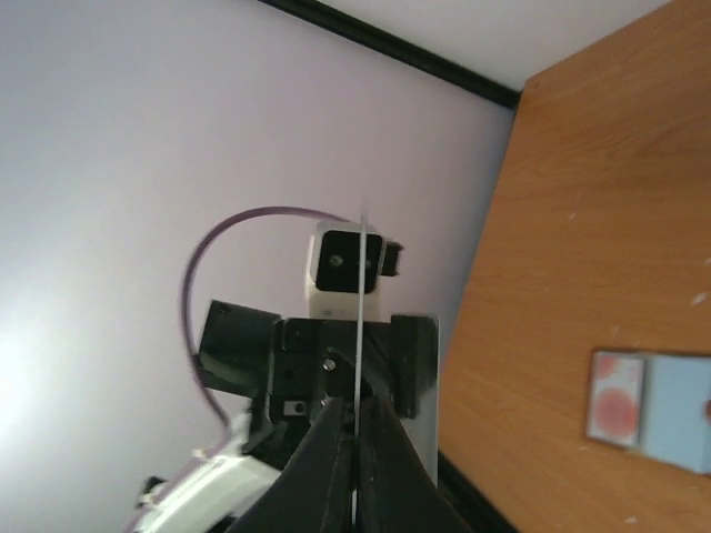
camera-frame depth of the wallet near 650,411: approximately 0.422 meters
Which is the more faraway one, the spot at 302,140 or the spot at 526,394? the spot at 302,140
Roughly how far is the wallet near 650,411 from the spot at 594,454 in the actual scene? approximately 0.086 meters
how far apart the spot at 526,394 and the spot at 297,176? approximately 0.525 meters
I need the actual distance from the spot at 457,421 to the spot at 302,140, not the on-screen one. approximately 0.564 meters
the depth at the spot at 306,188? approximately 0.805 meters
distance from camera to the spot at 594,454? approximately 0.472 meters
